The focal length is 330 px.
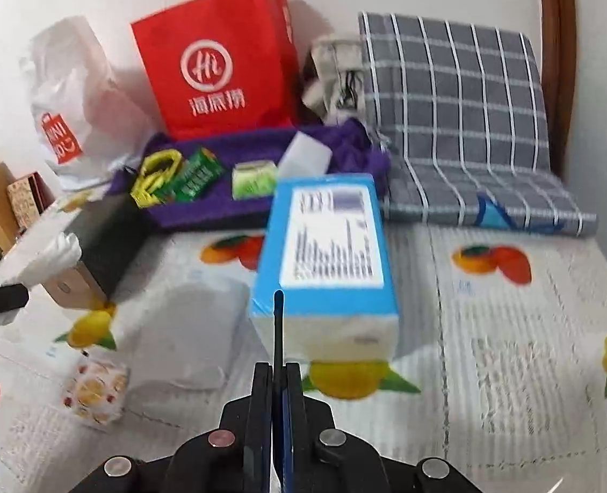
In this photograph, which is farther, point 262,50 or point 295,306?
point 262,50

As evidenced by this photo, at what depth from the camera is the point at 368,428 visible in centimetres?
17.8

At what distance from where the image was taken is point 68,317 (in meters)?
0.280

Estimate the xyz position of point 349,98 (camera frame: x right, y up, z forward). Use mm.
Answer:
(71, 221, 453)

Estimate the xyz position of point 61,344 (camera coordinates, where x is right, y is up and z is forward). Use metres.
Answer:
(-0.238, -0.090, 0.251)

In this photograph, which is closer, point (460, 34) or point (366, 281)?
point (366, 281)

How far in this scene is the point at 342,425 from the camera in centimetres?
18.2

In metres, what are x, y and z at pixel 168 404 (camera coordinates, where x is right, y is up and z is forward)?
(-0.095, -0.110, 0.201)

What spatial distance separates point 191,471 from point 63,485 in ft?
0.695

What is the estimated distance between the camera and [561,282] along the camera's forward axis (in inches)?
9.66

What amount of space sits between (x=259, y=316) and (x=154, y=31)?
493 mm

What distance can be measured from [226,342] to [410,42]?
417 mm

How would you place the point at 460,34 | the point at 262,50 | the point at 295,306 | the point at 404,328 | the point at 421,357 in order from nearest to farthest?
the point at 295,306
the point at 421,357
the point at 404,328
the point at 460,34
the point at 262,50

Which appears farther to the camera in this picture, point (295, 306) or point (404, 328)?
point (404, 328)

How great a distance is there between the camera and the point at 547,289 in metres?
0.242

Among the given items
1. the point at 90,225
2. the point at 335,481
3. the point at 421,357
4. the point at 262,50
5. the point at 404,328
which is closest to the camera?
the point at 335,481

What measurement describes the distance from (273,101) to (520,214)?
374 millimetres

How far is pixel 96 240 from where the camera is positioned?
0.280m

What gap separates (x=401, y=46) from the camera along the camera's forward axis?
0.360 meters

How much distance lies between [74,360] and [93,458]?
10.4cm

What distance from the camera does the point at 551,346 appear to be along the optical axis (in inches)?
7.83

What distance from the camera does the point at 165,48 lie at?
42.7cm

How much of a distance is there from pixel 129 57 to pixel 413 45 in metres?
0.539
